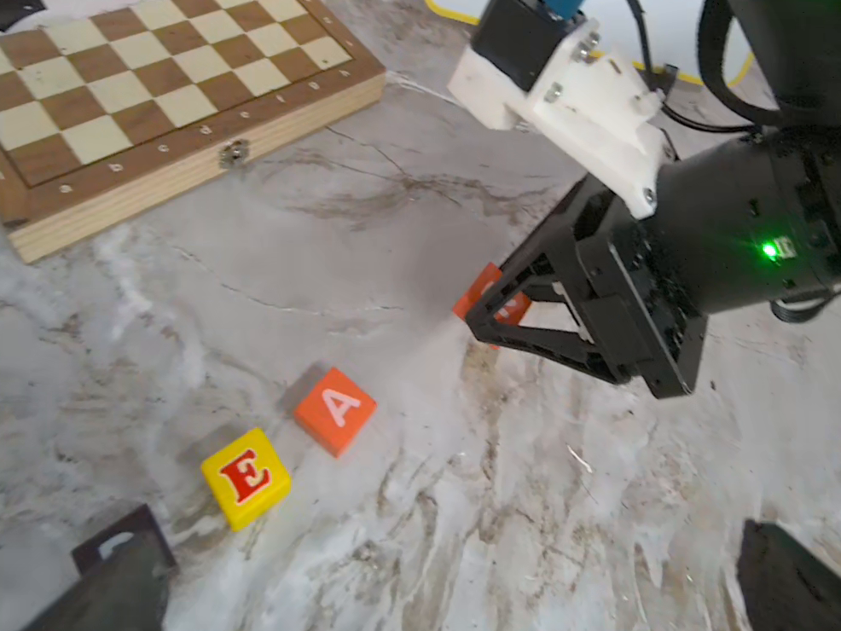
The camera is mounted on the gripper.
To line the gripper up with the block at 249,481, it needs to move ninety-two millimetres left.
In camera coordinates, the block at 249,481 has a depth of two hundred fifty-three millimetres.
